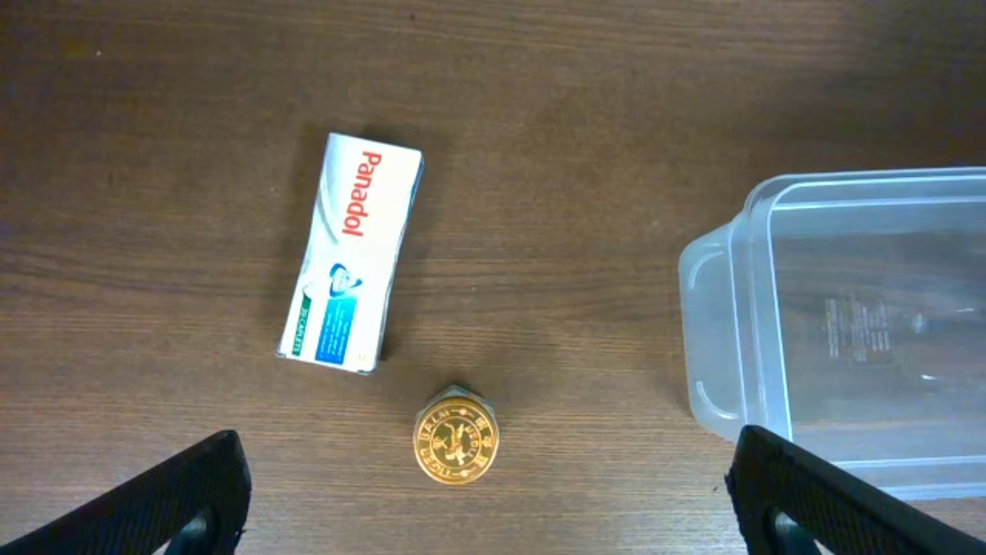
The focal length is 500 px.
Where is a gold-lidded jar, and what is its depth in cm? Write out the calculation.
Location: (456, 440)
Edge pixels: (424, 470), (489, 405)
Span in pixels = sqrt((489 - 424)^2 + (470 - 405)^2) = 92 px
Actual span: about 4.2 cm
Depth = focal length * actual span / span in pixels = 500 * 4.2 / 92 = 22.8 cm
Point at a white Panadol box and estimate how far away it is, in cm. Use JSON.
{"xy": [350, 252], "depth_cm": 25.8}
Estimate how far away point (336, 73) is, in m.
0.303
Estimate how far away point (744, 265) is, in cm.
21.4
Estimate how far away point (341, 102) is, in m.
0.301
